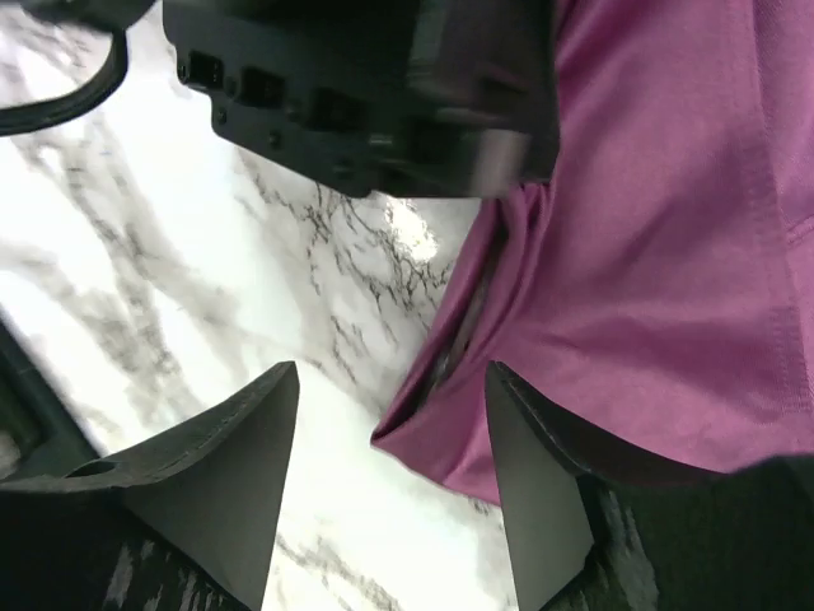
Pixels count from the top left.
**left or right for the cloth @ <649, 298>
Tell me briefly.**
That's right.

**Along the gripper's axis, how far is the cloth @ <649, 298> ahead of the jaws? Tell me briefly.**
Roughly 27 mm ahead of the tips.

